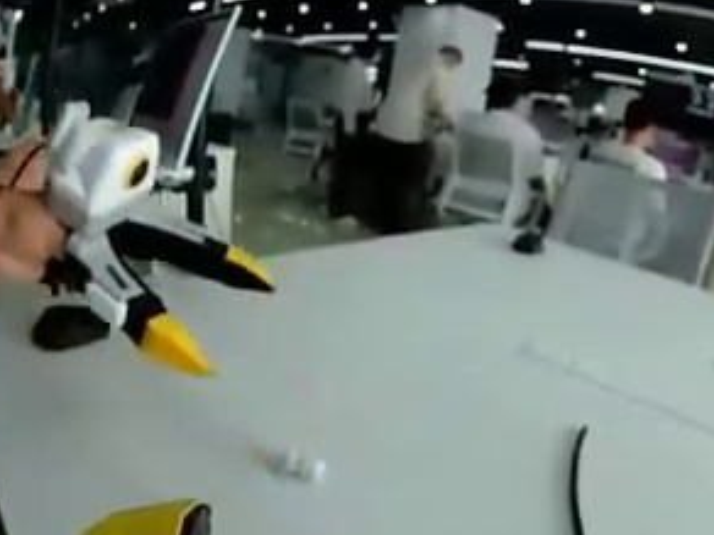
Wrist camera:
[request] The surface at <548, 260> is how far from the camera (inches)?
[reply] It's roughly 40.4 in from the lens.
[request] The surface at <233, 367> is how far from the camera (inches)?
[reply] It's roughly 20.3 in from the lens.
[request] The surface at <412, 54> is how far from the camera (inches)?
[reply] It's roughly 143.7 in from the lens.
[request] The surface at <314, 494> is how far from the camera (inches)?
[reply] It's roughly 13.9 in from the lens.
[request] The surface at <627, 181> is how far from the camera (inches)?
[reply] It's roughly 46.7 in from the lens.
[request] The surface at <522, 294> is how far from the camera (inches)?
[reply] It's roughly 32.0 in from the lens.
